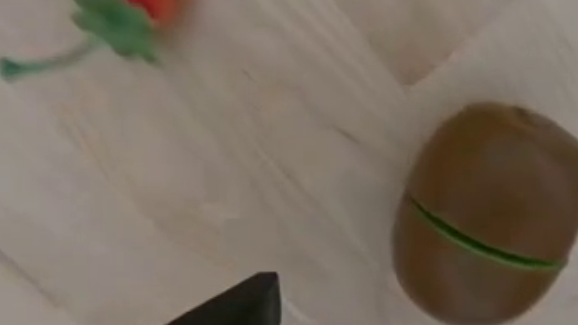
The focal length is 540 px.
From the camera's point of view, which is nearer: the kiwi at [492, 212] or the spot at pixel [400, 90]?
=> The kiwi at [492, 212] sits closer.
